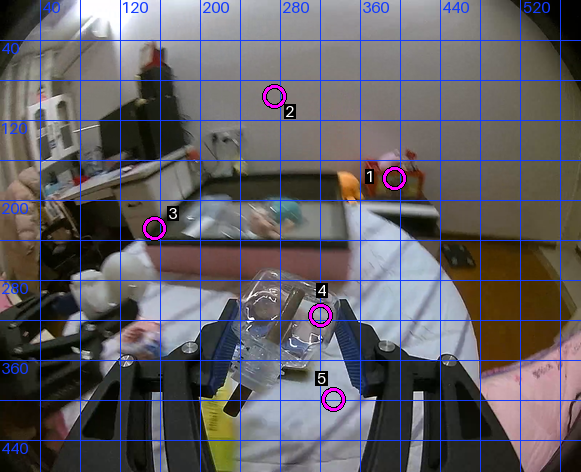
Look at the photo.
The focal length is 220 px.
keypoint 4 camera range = 0.113 m.
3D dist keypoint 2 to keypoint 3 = 1.163 m.
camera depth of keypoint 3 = 0.294 m.
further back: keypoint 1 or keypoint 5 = Keypoint 1.
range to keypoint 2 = 1.077 m.
